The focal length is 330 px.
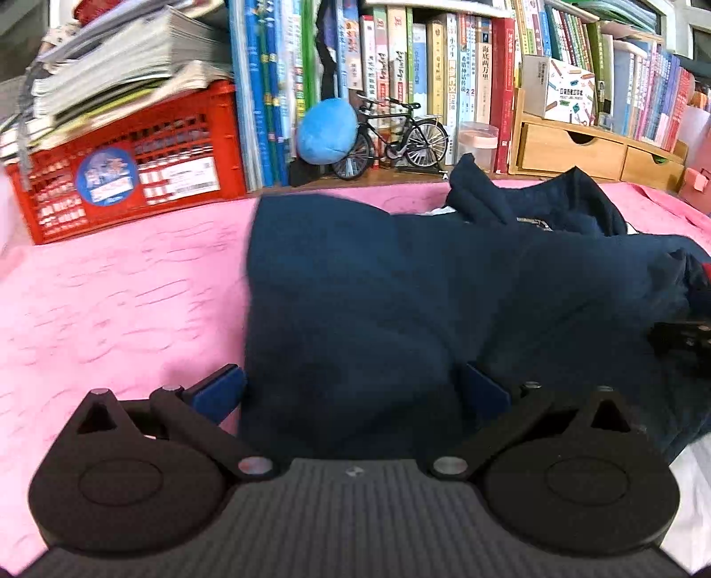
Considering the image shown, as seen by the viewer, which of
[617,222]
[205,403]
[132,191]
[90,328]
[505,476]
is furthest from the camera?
[132,191]

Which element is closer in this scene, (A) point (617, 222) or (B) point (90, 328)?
(B) point (90, 328)

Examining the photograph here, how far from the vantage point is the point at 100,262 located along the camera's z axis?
0.836 ft

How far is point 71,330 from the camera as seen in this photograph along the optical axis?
0.181 m

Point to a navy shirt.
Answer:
(400, 285)

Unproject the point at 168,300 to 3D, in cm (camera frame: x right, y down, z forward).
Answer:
(-13.0, 0.8, 20.6)

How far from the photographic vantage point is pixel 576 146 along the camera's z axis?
0.383 m

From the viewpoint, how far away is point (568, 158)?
39.4 cm

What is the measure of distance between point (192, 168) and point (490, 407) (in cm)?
36.7

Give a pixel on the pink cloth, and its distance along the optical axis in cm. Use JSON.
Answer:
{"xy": [125, 285], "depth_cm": 22.3}

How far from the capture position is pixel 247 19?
0.830 ft

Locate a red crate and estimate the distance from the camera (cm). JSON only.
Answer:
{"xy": [129, 174], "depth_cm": 31.3}

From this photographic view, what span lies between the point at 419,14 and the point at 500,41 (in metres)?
0.109

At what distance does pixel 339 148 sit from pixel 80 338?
0.302 meters

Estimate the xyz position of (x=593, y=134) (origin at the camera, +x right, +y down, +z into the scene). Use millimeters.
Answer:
(368, -240, 378)

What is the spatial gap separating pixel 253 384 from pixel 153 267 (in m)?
0.174

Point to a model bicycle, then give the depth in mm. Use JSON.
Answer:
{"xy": [391, 134], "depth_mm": 386}

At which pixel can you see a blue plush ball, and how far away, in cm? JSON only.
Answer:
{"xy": [327, 131], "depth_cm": 32.0}

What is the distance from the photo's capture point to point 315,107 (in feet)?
1.047

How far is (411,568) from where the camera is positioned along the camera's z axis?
0.035 m

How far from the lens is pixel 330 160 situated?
1.131 feet

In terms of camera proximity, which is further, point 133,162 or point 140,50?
point 133,162
